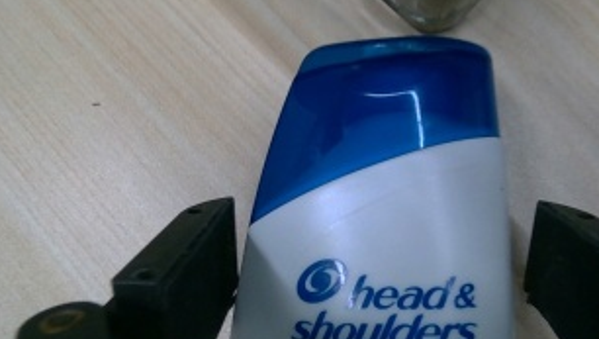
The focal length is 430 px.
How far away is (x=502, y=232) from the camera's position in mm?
76

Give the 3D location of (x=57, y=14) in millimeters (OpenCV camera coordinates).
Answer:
(-71, -45, 135)

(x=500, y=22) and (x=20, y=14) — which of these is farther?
(x=20, y=14)

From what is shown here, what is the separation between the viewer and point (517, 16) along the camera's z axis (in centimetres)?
11.3

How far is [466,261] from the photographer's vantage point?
7.2 cm

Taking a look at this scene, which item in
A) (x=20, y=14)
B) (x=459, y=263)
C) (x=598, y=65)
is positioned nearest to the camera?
(x=459, y=263)

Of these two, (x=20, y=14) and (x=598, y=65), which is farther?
(x=20, y=14)

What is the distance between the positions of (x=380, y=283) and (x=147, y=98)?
0.087 meters

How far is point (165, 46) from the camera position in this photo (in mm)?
128

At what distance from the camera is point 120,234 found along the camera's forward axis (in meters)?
0.120

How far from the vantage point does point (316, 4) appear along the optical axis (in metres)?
0.123

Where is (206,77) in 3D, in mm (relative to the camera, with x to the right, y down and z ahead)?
(-26, -26, 124)

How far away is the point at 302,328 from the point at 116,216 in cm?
6.9

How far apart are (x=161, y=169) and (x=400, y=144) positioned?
0.234 feet

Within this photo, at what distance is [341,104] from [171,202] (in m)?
0.060

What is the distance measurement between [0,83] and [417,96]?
0.401ft

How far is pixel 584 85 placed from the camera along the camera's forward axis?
10.7cm

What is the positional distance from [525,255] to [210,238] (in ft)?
0.229

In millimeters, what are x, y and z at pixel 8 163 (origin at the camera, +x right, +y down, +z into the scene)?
(-82, -1, 129)

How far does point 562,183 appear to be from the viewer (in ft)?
0.341

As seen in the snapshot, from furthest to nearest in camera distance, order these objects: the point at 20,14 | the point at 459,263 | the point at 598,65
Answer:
the point at 20,14 → the point at 598,65 → the point at 459,263

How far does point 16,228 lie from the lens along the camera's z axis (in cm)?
12.5
